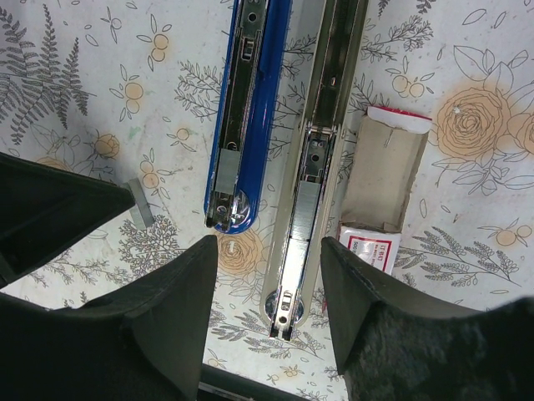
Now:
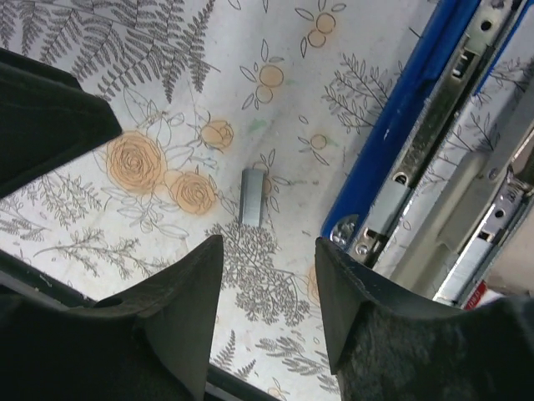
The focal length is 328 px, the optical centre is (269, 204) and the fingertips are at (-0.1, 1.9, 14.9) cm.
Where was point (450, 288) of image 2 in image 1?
[300, 230]
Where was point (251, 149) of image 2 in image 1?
[135, 152]
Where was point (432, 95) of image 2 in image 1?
[233, 76]
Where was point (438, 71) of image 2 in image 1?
[232, 57]
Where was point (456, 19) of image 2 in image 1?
[236, 17]
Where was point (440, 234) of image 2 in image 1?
[291, 188]
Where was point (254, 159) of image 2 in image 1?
[140, 160]
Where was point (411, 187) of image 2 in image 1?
[240, 151]
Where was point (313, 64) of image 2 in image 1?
[161, 75]
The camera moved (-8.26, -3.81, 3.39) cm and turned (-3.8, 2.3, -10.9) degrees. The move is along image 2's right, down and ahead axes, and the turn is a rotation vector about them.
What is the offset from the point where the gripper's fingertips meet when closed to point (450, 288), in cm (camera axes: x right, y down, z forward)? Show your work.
Same point in image 1: (300, 230)
Lens distortion: small
With the camera's turn undone = (300, 230) rotated by (3.8, -2.3, 10.9) degrees = (283, 212)
Shift in x = 283 - 450 = -167 px
Pixels from centre = 283 - 269 = 14 px
Depth = (focal length × move right - pixels from centre × move ahead) / shift = (328 × (-8.26) - 14 × 3.39) / (-167) = (-2709.28 - 47.46) / (-167) = -2756.74 / (-167) = 16.5 cm
Right of the camera = (x - centre x) × depth / focal length = (450 - 269) × 16.5 / 328 = 9.1 cm
Down from the camera = (y - centre y) × depth / focal length = (288 - 204) × 16.5 / 328 = 4.2 cm
Offset = (right, down, depth) - fingertips = (9.1, 4.2, 16.5) - (-0.1, 1.9, 14.9) = (9.2, 2.3, 1.6) cm
Between the fingers? no
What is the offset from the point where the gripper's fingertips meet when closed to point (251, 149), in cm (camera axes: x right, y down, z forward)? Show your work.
Same point in image 1: (135, 152)
Lens distortion: small
With the camera's turn undone = (135, 152) rotated by (3.8, -2.3, 10.9) degrees = (132, 102)
Shift in x = 132 - 251 = -119 px
Pixels from centre = 132 - 269 = -137 px
Depth = (focal length × move right - pixels from centre × move ahead) / shift = (328 × (-8.26) - (-137) × 3.39) / (-119) = (-2709.28 - (-464.43)) / (-119) = -2244.85 / (-119) = 18.9 cm
Right of the camera = (x - centre x) × depth / focal length = (251 - 269) × 18.9 / 328 = -1.0 cm
Down from the camera = (y - centre y) × depth / focal length = (149 - 204) × 18.9 / 328 = -3.2 cm
Offset = (right, down, depth) - fingertips = (-1.0, -3.2, 18.9) - (-0.1, 1.9, 14.9) = (-0.9, -5.1, 4.0) cm
Between the fingers? no
